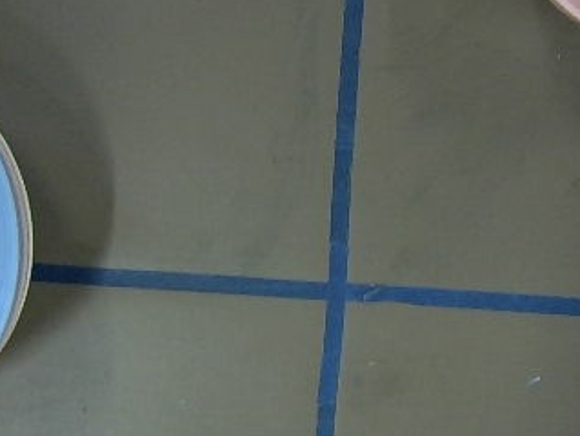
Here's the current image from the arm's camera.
> Length of the straight line joining the spot at pixel x=273, y=266 and the spot at pixel x=102, y=44?
(a) 4.6 cm
(b) 8.2 cm
(c) 14.7 cm
(d) 2.6 cm
c
> Estimate the camera's range to the spot at pixel x=273, y=266.
(a) 45.5 cm
(b) 20.9 cm
(c) 99.2 cm
(d) 216.4 cm
a
> Does the spot at pixel x=239, y=238 sit beyond the 22 cm mark from the camera?
(a) No
(b) Yes
b
> Tell me the distance from the viewpoint to the spot at pixel x=450, y=224.
(a) 31.7 cm
(b) 15.7 cm
(c) 22.3 cm
(d) 44.9 cm
d
> Quick one: depth of the spot at pixel x=104, y=195?
(a) 73.9 cm
(b) 45.7 cm
(c) 119.7 cm
(d) 28.2 cm
b
